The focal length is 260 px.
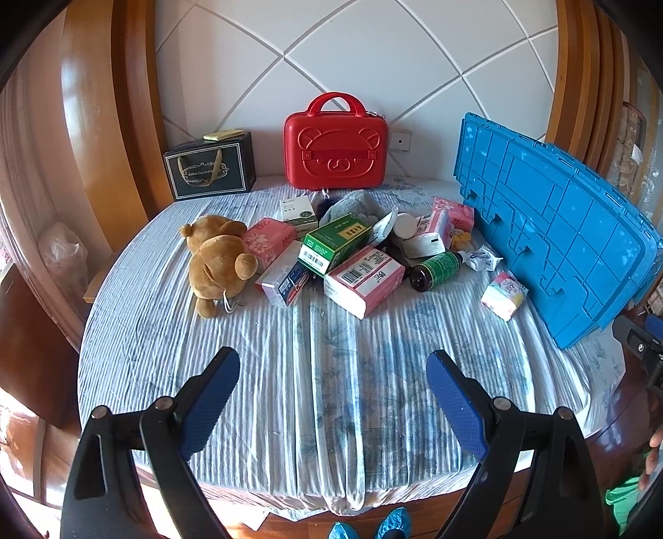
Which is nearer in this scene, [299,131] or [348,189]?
[299,131]

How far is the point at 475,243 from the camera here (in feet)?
1.75

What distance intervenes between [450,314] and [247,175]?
670 mm

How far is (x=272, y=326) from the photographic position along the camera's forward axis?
390 millimetres

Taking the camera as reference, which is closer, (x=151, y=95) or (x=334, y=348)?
(x=334, y=348)

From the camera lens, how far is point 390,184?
76.8cm

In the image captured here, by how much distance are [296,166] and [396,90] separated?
0.42 metres

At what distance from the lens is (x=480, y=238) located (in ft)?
1.81

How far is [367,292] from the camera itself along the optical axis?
370mm

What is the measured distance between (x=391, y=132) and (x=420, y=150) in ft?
0.39

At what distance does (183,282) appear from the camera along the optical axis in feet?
1.52

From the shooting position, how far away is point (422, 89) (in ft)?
1.97

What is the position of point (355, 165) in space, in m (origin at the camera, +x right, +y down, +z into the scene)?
(0.071, -0.310, 0.650)

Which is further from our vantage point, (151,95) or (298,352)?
(151,95)

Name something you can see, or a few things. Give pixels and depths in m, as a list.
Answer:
- brown teddy bear (221, 261): 0.373 m
- pink tissue pack (364, 280): 0.386 m
- green box (335, 243): 0.396 m
- red bear-face case (335, 145): 0.607 m
- bed (331, 394): 0.311 m
- dark gift box (209, 168): 0.668 m

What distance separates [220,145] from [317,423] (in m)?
0.73

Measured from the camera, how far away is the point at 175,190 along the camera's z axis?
27.61 inches

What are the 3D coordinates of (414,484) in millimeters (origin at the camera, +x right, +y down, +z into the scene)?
(103, 249, 221)
